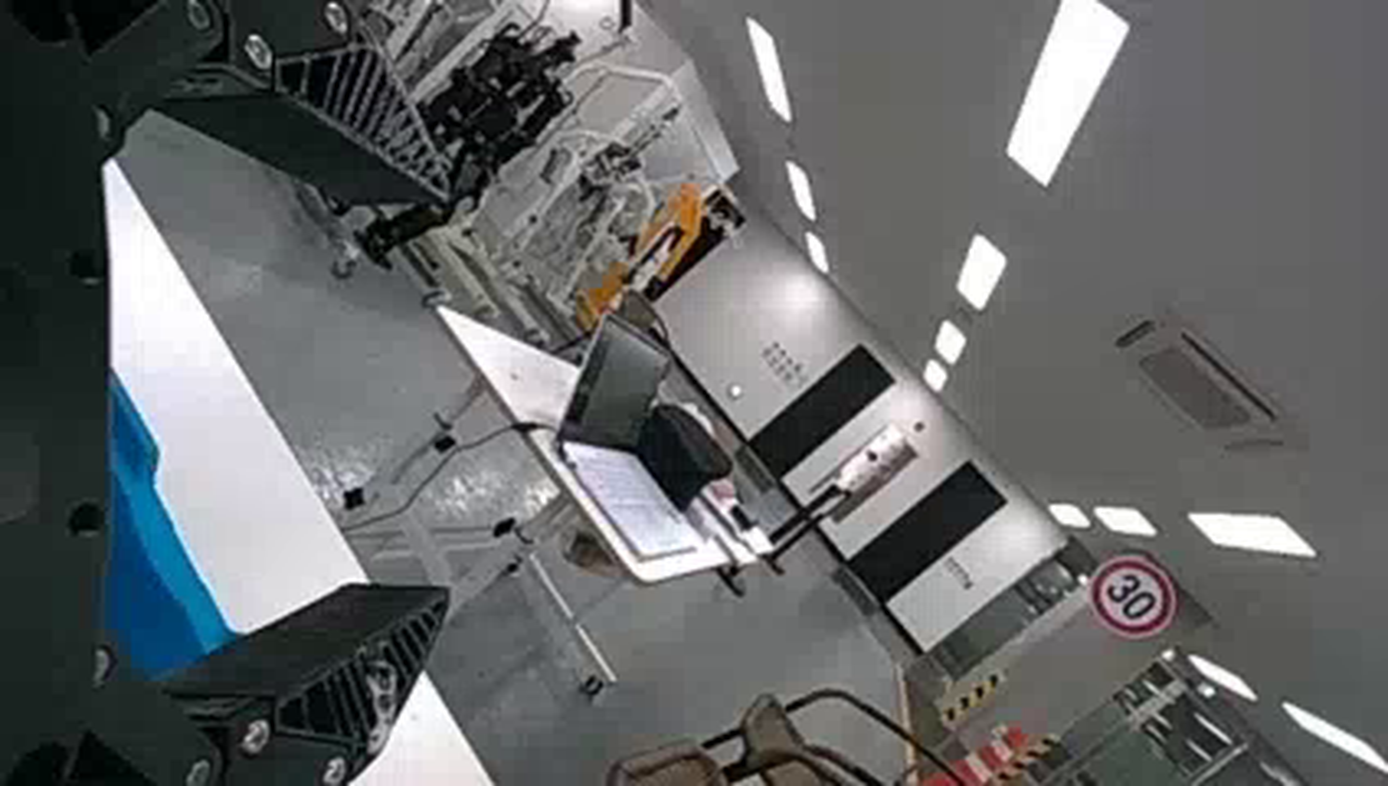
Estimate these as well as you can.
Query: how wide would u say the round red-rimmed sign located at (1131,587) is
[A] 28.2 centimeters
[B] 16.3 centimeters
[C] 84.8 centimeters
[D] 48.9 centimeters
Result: [D] 48.9 centimeters
